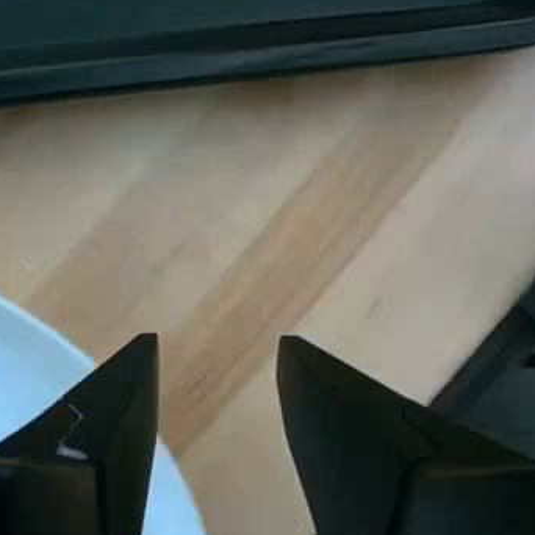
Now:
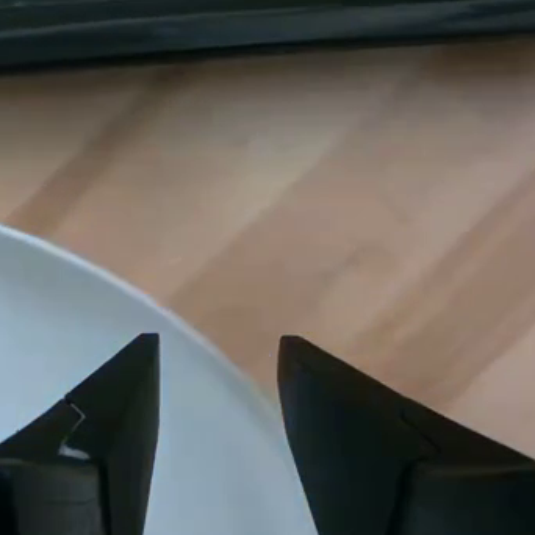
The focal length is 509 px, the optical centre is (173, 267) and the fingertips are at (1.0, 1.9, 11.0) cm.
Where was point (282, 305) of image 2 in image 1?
[120, 299]
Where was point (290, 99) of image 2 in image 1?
[111, 129]
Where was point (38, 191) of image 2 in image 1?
out of view
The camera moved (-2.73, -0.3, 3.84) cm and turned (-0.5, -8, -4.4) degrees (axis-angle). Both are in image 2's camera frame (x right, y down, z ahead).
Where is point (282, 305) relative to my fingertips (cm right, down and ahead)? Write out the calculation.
Same point in image 1: (120, 299)
Lens distortion: small
Without the rotation = (120, 299) rotated by (0.5, 8, 4.4) degrees = (189, 293)
Parallax in x = 189 - 282 = -93 px
Pixels from centre = 189 - 173 = 16 px
Depth = (focal length * move right - pixels from centre * move ahead) / parallax = (509 * (-2.73) - 16 * 3.84) / (-93) = (-1389.57 - 61.44) / (-93) = -1451.01 / (-93) = 15.6 cm
Right of the camera = (x - centre x) * depth / focal length = (282 - 173) * 15.6 / 509 = 3.3 cm
Down from the camera = (y - centre y) * depth / focal length = (305 - 267) * 15.6 / 509 = 1.2 cm
Offset = (right, down, depth) - fingertips = (3.3, 1.2, 15.6) - (1.0, 1.9, 11.0) = (2.3, -0.7, 4.6) cm
Between the fingers? no
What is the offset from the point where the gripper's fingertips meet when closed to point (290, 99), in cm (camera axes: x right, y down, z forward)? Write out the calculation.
Same point in image 1: (111, 129)
Lens distortion: small
Without the rotation = (111, 129) rotated by (0.5, 8, 4.4) degrees = (193, 123)
Parallax in x = 193 - 290 = -97 px
Pixels from centre = 193 - 173 = 20 px
Depth = (focal length * move right - pixels from centre * move ahead) / parallax = (509 * (-2.73) - 20 * 3.84) / (-97) = (-1389.57 - 76.8) / (-97) = -1466.37 / (-97) = 15.1 cm
Right of the camera = (x - centre x) * depth / focal length = (290 - 173) * 15.1 / 509 = 3.5 cm
Down from the camera = (y - centre y) * depth / focal length = (99 - 267) * 15.1 / 509 = -5.0 cm
Offset = (right, down, depth) - fingertips = (3.5, -5.0, 15.1) - (1.0, 1.9, 11.0) = (2.5, -6.9, 4.1) cm
Between the fingers? no
